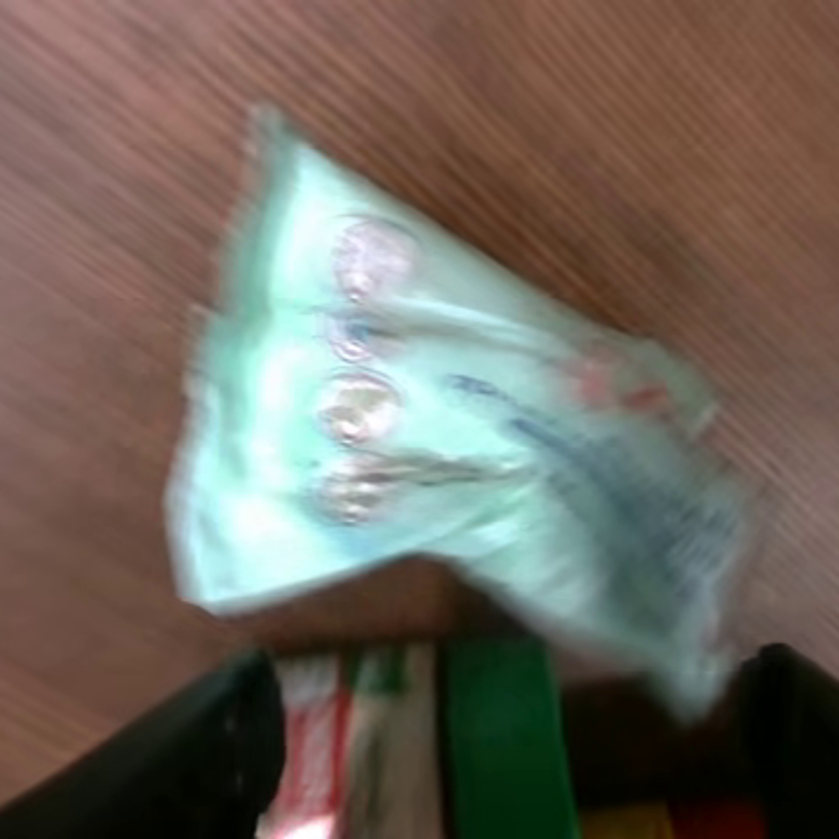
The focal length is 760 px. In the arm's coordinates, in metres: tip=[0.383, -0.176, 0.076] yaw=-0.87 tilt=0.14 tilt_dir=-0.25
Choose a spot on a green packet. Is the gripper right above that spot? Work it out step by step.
Green packet: at (436, 420)
Where the gripper would land: (475, 445)
Gap right in the image ≈ -0.008 m
Gap up in the image ≈ 0.007 m
Image right, in the arm's axes = (cos(yaw), sin(yaw)) = (cos(-0.87), sin(-0.87)) = (0.645, -0.764)
Image up, in the arm's axes = (-sin(yaw), cos(yaw)) = (0.764, 0.645)
Move = gap right * image right + gap up * image up = -0.008 * (0.645, -0.764) + 0.007 * (0.764, 0.645) = (0.000, 0.011) m
New position = tip + move = (0.383, -0.176) + (0.000, 0.011) = (0.383, -0.165) m
Distance to move = sqrt(0.000^2 + 0.011^2) = 0.011 m
Lined up (within 0.02 m)? 0.011 < 0.02, so yes
